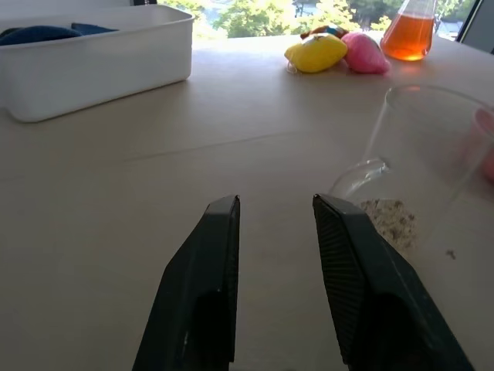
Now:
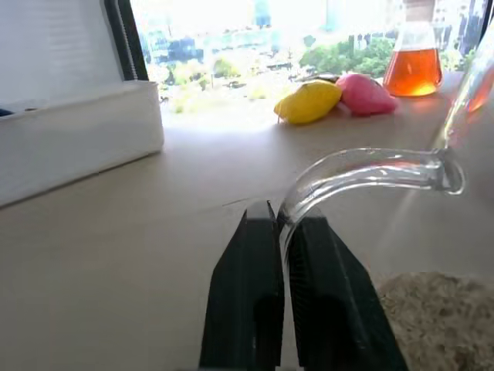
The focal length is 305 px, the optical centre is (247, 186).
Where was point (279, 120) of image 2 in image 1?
[289, 64]
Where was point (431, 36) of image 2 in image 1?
[432, 5]
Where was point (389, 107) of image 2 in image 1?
[383, 69]
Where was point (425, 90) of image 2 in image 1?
[415, 56]
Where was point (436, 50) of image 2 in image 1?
[433, 21]
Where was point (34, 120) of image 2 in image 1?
[95, 44]
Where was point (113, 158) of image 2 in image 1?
[151, 83]
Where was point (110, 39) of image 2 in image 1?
out of view
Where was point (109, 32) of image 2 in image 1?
out of view
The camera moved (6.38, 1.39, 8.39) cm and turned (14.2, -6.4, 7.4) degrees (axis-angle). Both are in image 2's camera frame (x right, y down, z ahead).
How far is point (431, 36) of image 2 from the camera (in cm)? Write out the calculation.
Same point in image 1: (432, 5)
Lens distortion: small
Corrected for the turn = (432, 5) rotated by (-14.2, 6.4, -7.4) degrees = (437, 65)
Parallax in y = 65 − 36 = 29 px
Pixels from centre = 65 − 186 = -121 px
Depth = (focal length × move down − pixels from centre × move ahead) / parallax = (305 × 1.39 − (-121) × 8.39) / 29 = (423.95 − (-1015.19)) / 29 = 1439.14 / 29 = 49.6 cm
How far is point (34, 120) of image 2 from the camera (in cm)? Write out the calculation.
Same point in image 1: (95, 44)
Lens distortion: small
Corrected for the turn = (95, 44) rotated by (-14.2, 6.4, -7.4) degrees = (134, 148)
Parallax in x = 134 − 34 = 100 px
Pixels from centre = 134 − 247 = -113 px
Depth = (focal length × move right − pixels from centre × move ahead) / parallax = (305 × 6.38 − (-113) × 8.39) / 100 = (1945.9 − (-948.07)) / 100 = 2893.97 / 100 = 28.9 cm
